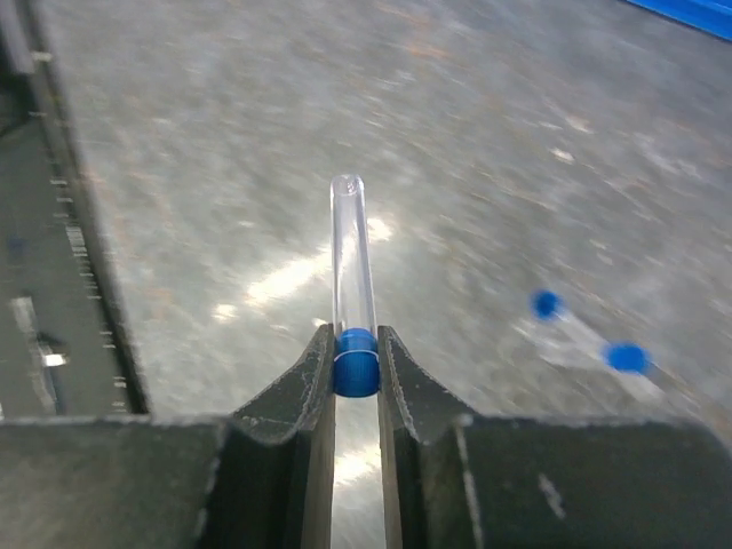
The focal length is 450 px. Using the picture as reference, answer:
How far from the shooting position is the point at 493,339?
0.966 ft

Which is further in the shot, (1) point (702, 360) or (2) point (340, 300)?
(1) point (702, 360)

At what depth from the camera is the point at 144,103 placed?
38.7 centimetres

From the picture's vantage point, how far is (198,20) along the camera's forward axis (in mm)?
388

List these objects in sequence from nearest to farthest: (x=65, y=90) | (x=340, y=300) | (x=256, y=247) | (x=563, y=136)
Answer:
(x=340, y=300), (x=563, y=136), (x=256, y=247), (x=65, y=90)

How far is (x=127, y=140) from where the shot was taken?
38.5 centimetres

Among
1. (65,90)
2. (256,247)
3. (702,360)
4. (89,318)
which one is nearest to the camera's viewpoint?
(702,360)

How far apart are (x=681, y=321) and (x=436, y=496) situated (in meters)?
0.29

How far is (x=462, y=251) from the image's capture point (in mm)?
308

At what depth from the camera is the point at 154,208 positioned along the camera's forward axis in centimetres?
36.8

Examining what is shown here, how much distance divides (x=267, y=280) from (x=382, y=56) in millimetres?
194

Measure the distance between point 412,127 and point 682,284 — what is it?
206 millimetres

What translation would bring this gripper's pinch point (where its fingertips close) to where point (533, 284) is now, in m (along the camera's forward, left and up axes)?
(0.145, -0.114, 0.015)

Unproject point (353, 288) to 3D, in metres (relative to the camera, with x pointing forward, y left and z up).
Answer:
(0.138, 0.003, -0.004)

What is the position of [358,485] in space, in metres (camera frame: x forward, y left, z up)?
(0.299, 0.004, -0.141)

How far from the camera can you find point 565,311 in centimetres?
28.7

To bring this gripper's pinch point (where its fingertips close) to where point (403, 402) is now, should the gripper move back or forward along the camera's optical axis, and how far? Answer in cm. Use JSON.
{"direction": "back", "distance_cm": 6.4}

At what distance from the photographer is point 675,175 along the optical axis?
28.5 cm

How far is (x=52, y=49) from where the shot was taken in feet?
1.38

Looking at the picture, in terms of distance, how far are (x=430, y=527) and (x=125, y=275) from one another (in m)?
0.37

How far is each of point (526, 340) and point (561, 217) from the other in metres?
0.09

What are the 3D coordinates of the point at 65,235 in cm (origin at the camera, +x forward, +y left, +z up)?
(38.3, 25.8, 3.5)

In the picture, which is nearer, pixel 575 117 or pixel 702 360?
pixel 702 360

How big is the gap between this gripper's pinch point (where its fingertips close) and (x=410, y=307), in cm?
16.4

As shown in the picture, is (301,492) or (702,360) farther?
(702,360)

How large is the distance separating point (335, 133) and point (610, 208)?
201mm

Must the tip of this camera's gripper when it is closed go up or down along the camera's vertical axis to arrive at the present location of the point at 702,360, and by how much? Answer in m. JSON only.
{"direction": "down", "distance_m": 0.031}
